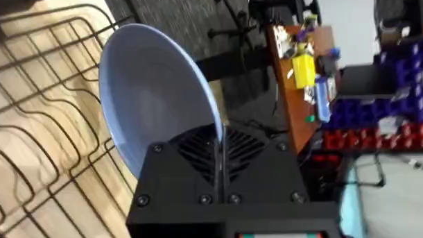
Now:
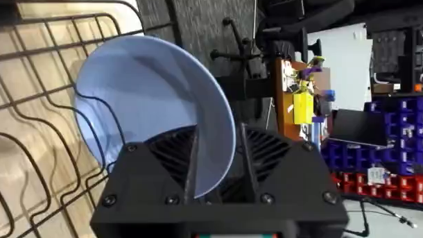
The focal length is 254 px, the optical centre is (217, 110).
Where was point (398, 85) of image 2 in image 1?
[407, 29]
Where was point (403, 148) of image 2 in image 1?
[420, 94]
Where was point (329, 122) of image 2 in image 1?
[337, 80]
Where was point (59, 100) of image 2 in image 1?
[52, 95]
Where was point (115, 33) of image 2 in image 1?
[90, 32]
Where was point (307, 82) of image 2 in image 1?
[305, 44]
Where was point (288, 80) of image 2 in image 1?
[283, 45]
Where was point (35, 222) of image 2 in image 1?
[52, 191]
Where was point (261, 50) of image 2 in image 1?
[257, 20]
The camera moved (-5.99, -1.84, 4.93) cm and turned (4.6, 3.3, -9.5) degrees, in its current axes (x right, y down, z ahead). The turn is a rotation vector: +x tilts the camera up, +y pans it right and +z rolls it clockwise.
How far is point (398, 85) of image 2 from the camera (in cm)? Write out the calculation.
In image 1: (407, 29)
Lens distortion: small
With the camera's turn undone = (407, 29) rotated by (-4.6, -3.3, 9.5) degrees = (391, 83)
Parallax in x = 391 − 398 = -7 px, too small to triangulate
Estimated depth ≈ 310.4 cm
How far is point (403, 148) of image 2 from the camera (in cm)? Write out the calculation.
In image 1: (420, 94)
Lens distortion: small
With the camera's turn undone = (420, 94) rotated by (-4.6, -3.3, 9.5) degrees = (396, 146)
Parallax in x = 396 − 403 = -7 px, too small to triangulate
Estimated depth ≈ 314.8 cm
